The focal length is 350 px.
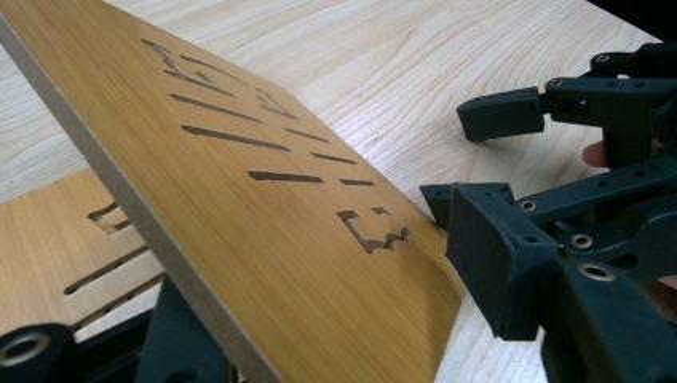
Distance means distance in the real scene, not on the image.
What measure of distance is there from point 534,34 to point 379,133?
0.168 m

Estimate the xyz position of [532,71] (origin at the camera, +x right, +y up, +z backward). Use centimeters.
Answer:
(13.6, 8.5, -24.1)

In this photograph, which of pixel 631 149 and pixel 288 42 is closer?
pixel 631 149

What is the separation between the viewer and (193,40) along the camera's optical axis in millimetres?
218

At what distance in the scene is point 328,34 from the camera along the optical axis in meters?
0.236

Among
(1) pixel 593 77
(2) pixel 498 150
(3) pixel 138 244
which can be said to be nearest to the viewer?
(3) pixel 138 244

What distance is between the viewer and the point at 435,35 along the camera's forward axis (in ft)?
0.816

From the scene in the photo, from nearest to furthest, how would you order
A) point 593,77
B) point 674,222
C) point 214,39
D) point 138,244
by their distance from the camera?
point 674,222 → point 138,244 → point 593,77 → point 214,39

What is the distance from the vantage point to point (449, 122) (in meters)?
0.207

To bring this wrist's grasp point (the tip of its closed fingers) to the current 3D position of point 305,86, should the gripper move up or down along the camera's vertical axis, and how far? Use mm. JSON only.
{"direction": "up", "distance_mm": 71}

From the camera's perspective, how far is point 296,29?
0.235 m

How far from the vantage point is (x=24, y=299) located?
0.420ft

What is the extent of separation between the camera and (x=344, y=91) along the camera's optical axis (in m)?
0.210

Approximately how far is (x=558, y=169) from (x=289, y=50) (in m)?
0.178

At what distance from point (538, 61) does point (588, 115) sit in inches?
4.50

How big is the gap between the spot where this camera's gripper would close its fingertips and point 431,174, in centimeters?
8.5

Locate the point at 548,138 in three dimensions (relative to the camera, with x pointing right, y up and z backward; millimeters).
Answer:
(128, 33, -210)

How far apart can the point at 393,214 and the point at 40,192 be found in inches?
5.99

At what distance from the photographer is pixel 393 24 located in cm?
25.0

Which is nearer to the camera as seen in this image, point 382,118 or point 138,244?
point 138,244

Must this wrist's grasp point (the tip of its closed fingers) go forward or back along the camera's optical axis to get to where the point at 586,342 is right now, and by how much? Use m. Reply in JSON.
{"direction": "back", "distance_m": 0.058}

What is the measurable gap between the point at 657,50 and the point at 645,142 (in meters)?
0.040

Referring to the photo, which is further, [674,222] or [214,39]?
[214,39]

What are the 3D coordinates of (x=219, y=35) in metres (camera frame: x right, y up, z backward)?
(-0.077, 0.101, -0.223)

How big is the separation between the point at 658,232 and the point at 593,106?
8.1 centimetres

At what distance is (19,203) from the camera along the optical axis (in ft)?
0.479

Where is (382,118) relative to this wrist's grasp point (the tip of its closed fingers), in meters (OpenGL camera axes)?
(0.016, 0.050, -0.089)
